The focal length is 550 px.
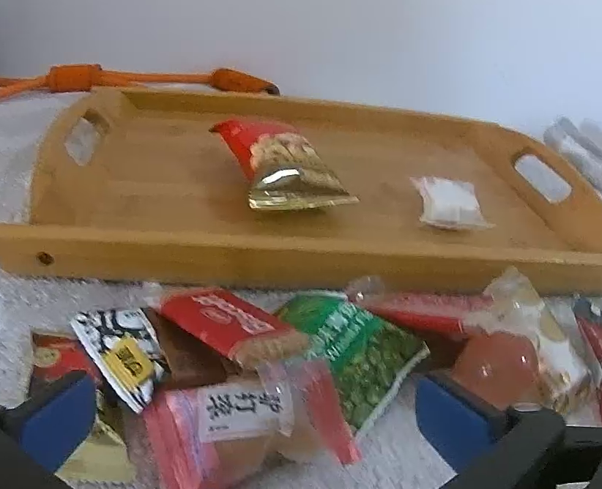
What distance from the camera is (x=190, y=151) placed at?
379mm

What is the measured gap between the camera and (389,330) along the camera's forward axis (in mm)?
215

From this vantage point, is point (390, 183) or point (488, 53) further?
point (488, 53)

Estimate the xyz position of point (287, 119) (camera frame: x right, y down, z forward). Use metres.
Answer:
(-0.011, -0.109, 0.469)

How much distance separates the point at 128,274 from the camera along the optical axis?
24.9 centimetres

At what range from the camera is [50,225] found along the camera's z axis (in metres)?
0.25

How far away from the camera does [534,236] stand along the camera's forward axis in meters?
0.34

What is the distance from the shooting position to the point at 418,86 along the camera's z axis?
61.7cm

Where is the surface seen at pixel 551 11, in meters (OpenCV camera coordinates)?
(0.296, -0.270, 0.550)

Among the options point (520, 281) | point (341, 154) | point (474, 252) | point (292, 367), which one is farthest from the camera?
point (341, 154)

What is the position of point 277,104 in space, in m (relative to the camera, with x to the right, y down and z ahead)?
(-0.020, -0.122, 0.465)

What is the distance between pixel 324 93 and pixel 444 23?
167 mm

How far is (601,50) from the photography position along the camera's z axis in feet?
1.84

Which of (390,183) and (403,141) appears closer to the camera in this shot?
(390,183)

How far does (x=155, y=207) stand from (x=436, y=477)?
0.684 ft

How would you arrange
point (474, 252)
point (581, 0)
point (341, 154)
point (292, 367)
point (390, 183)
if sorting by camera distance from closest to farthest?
point (292, 367)
point (474, 252)
point (390, 183)
point (341, 154)
point (581, 0)

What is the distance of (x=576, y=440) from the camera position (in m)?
0.09

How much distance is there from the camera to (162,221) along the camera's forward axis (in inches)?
11.44

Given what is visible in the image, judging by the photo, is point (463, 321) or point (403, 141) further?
point (403, 141)

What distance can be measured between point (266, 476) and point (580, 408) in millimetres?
147

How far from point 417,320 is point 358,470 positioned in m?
0.07

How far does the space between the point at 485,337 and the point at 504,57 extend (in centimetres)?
48.7

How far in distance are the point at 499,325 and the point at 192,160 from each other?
240 millimetres
